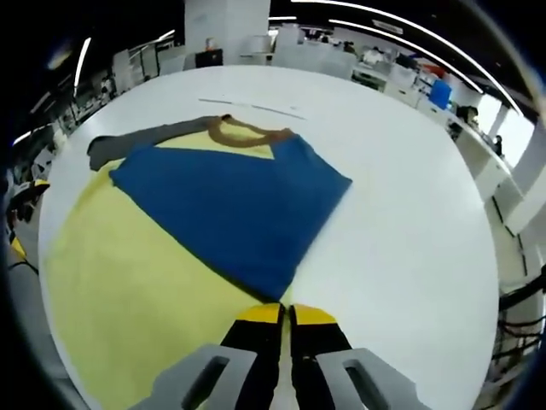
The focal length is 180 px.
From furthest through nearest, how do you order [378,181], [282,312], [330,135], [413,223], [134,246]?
[330,135] > [378,181] > [413,223] > [134,246] > [282,312]

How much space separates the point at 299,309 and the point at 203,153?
0.21 meters

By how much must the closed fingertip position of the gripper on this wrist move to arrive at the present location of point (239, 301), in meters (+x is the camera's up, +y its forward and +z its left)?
(-0.002, -0.011, 0.041)

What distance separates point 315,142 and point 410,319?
0.24 m

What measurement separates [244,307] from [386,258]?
0.12 metres

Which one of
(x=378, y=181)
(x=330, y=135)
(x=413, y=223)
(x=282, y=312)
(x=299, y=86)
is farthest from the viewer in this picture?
(x=299, y=86)

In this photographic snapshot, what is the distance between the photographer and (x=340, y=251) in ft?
0.46

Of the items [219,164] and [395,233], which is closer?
[395,233]

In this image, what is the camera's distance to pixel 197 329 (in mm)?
101

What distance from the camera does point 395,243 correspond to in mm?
147

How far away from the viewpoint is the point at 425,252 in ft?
0.46

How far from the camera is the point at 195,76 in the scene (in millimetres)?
614

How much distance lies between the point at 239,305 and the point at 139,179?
0.20 m

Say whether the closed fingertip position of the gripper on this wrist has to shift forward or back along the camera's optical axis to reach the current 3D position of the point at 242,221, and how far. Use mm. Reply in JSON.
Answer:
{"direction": "forward", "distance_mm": 22}

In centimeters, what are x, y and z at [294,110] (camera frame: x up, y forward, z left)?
(20.8, 30.0, -2.5)

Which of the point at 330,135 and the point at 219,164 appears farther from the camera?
the point at 330,135

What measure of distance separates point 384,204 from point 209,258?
0.585ft

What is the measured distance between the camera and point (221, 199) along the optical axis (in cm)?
16.3

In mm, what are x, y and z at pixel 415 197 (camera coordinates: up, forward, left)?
(29, 185, -172)

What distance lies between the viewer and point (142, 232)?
13.9cm

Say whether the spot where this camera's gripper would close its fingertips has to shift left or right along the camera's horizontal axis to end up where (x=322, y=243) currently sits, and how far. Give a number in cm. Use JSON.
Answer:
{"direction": "right", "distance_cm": 2.2}

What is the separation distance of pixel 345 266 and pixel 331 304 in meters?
0.03

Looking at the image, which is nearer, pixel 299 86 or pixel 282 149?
pixel 282 149

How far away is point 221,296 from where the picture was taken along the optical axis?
117mm

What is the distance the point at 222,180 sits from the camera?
177 mm

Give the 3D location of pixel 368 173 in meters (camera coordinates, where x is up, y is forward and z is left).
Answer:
(0.057, 0.201, -0.107)

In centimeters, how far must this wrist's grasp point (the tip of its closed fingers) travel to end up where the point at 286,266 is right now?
2.3
